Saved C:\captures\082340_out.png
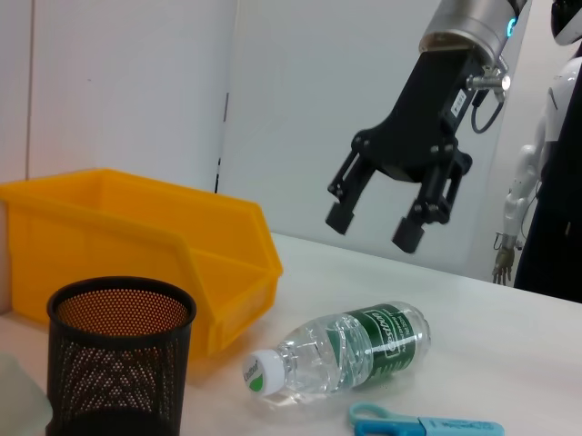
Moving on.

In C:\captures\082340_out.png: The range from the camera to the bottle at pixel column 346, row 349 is 431 mm.
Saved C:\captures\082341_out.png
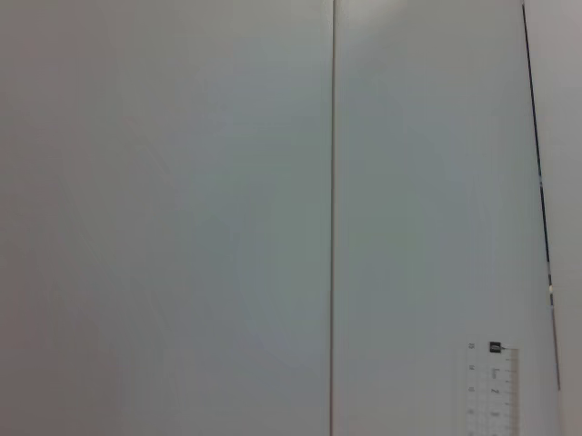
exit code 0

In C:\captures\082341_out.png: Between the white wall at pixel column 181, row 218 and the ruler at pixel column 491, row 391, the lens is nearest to the white wall.
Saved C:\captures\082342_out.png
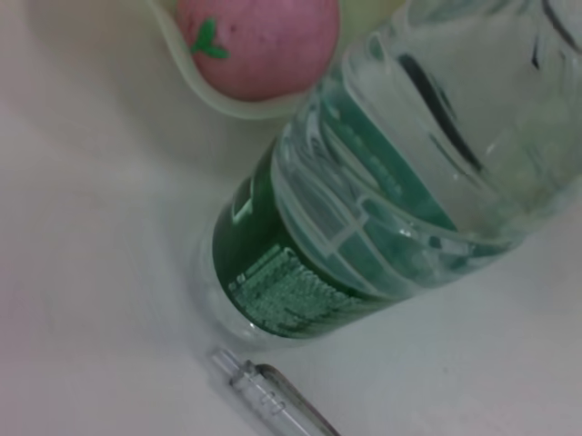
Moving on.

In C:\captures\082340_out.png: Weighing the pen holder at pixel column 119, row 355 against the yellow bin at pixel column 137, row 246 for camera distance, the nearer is the pen holder.
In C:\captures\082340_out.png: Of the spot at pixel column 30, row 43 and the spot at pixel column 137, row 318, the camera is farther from the spot at pixel column 30, row 43.
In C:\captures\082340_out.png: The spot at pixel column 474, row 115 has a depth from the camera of 737 mm.
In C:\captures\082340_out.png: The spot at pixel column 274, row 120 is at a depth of 853 mm.
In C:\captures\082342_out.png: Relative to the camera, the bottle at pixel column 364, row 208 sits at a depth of 121 mm.
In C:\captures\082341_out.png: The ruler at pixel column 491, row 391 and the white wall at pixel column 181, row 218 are 433 mm apart.
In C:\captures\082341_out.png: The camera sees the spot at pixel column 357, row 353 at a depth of 528 mm.
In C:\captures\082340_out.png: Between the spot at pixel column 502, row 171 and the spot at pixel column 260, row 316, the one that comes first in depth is the spot at pixel column 260, row 316.
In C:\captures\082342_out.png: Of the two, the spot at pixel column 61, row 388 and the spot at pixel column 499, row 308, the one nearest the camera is the spot at pixel column 61, row 388.
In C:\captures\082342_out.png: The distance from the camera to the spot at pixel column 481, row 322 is 255 mm.
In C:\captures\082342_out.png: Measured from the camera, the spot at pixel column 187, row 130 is 231 mm away.
